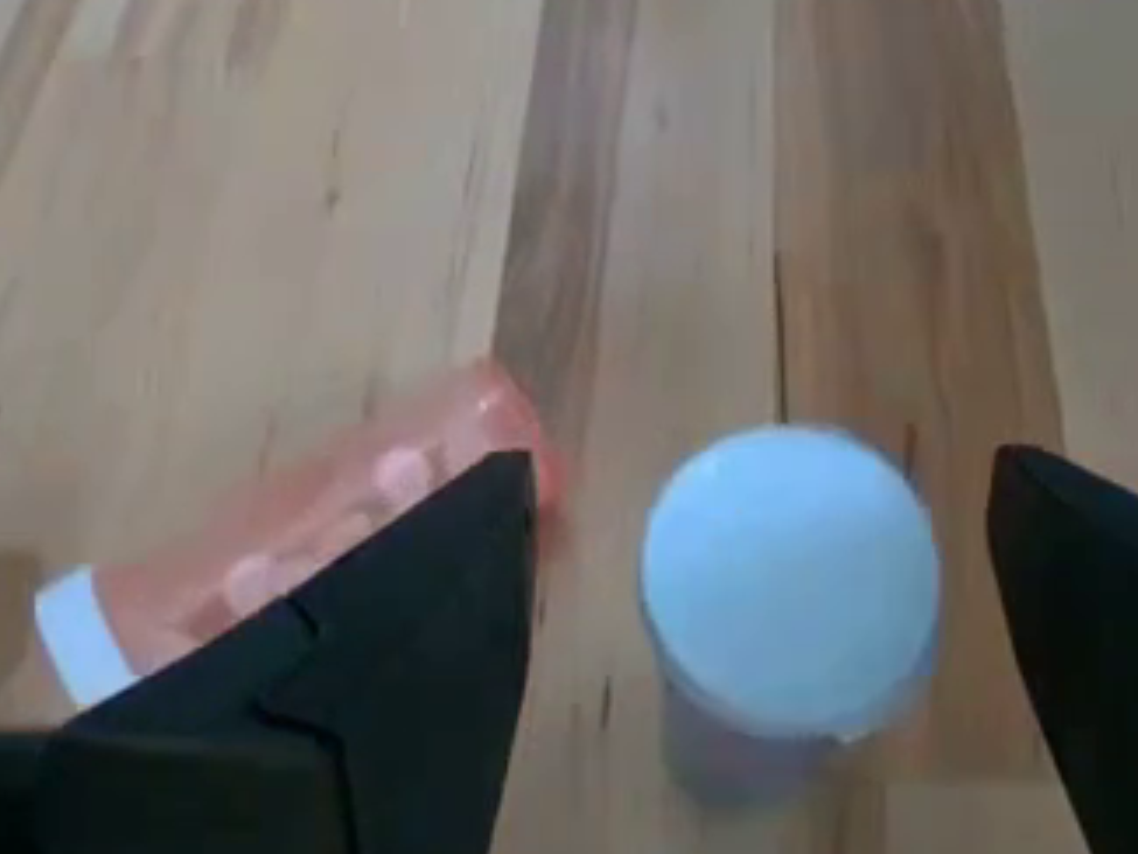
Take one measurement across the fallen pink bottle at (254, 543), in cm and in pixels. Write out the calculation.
Actual size ≈ 7.0 cm
Edges: (38, 626), (542, 433)
Apparent size = √((542 - 38)² + (626 - 433)²) = 540 px
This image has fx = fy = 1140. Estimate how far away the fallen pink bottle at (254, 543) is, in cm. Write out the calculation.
Distance = focal length × actual size / apparent size = 1140 × 7.0 / 540 = 14.8 cm
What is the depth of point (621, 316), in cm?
18.1
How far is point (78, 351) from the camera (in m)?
0.176
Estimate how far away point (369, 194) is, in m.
0.193
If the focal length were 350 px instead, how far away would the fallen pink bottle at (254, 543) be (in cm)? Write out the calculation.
Distance = focal length × actual size / apparent size = 350 × 7.0 / 540 = 4.5 cm
